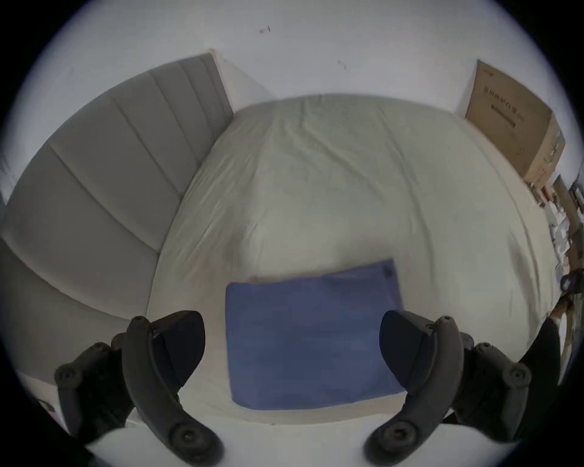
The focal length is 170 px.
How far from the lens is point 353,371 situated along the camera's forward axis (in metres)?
0.172

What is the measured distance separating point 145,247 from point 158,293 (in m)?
0.100

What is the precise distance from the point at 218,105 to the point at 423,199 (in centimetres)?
79.2

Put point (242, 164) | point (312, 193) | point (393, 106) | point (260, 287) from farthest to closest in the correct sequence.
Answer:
point (393, 106) → point (242, 164) → point (312, 193) → point (260, 287)

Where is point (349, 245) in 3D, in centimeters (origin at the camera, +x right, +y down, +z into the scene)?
(9.4, 1.8, 27.2)

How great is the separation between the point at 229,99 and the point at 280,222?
33.18 inches

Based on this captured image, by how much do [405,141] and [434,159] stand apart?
109 mm

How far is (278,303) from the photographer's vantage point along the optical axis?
23.6 cm

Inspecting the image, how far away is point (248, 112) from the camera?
0.672 m

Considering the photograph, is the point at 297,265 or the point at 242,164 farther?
the point at 242,164

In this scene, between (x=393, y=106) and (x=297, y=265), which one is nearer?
(x=297, y=265)

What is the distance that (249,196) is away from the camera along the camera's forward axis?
0.358 meters

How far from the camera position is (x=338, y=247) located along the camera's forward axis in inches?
10.72

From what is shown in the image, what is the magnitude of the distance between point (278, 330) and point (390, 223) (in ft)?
0.851

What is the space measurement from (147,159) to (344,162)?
459 millimetres

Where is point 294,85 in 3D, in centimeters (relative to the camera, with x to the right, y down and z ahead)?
(1.2, -74.0, 64.9)

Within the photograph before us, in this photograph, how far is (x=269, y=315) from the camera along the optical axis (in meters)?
0.228

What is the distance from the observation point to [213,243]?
1.007ft

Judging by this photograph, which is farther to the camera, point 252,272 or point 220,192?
point 220,192

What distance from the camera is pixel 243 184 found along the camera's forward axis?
0.382 meters

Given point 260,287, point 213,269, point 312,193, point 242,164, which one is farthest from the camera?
point 242,164

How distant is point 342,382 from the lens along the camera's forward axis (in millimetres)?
166

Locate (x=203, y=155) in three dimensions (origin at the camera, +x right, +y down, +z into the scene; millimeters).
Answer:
(-292, -261, 485)
